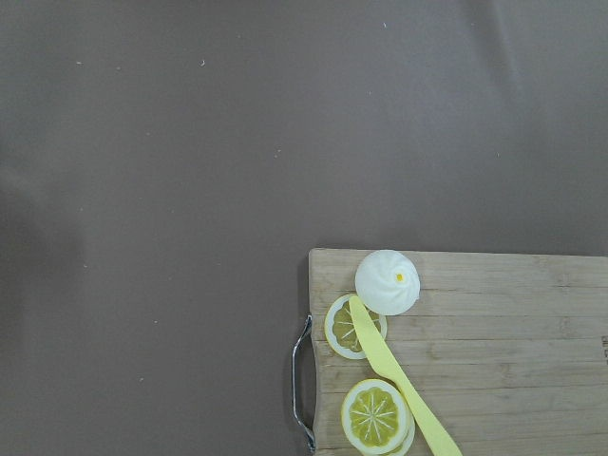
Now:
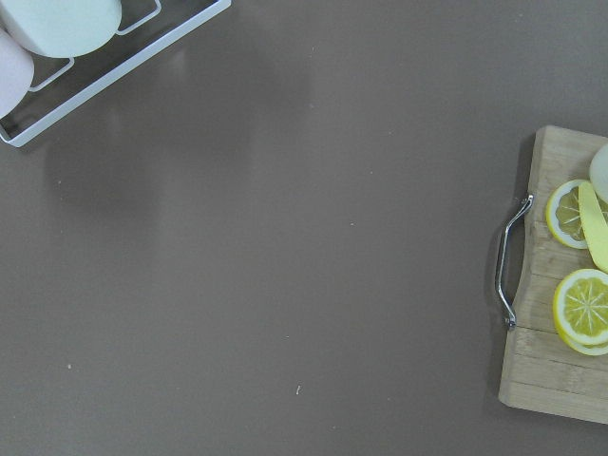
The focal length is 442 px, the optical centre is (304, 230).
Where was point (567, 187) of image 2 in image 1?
[339, 303]
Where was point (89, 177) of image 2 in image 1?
out of view
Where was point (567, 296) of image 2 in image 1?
[352, 412]
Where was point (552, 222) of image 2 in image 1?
[331, 339]
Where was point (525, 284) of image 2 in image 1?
[318, 404]
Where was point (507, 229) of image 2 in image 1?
[294, 352]
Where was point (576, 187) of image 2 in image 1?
[346, 302]
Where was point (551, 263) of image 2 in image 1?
[338, 378]
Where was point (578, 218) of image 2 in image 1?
[353, 330]
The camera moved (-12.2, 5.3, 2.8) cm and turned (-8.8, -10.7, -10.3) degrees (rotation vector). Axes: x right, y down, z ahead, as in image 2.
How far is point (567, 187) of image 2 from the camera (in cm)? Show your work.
Match in image 1: (339, 303)
Lens distortion: small
Corrected for the turn = (339, 303) rotated by (8.8, 10.7, 10.3) degrees = (415, 248)
Shift in x = 415 − 567 = -152 px
Pixels from centre = 415 − 304 = 111 px
Depth = (focal length × move right − pixels from centre × move ahead) ÷ shift = (442 × (-12.2) − 111 × 2.8) ÷ (-152) = (-5392.4 − 310.8) ÷ (-152) = -5703.2 ÷ (-152) = 37.5 cm
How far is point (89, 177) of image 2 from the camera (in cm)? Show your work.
Match in image 1: out of view, so can't triangulate
Depth by eye ≈ 37.7 cm
